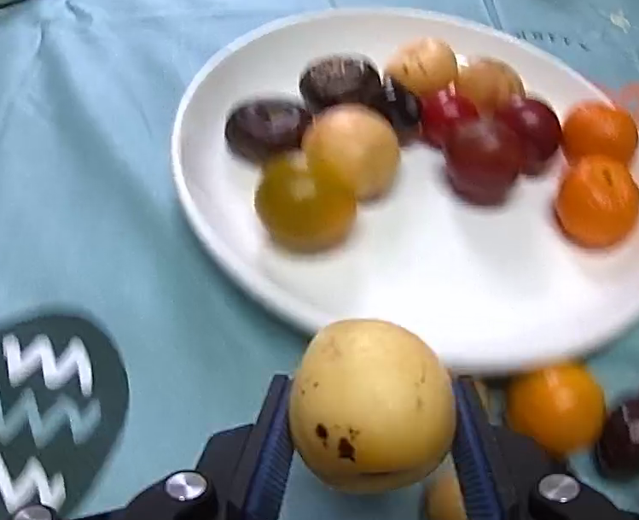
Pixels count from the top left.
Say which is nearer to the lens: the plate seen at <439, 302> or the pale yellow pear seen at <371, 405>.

pale yellow pear

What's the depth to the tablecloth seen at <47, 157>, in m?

0.264

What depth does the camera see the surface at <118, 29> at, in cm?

35.3

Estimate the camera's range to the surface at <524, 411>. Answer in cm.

16.7

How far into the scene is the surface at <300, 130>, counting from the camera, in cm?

24.6

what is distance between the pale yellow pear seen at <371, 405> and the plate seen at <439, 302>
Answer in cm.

12.9

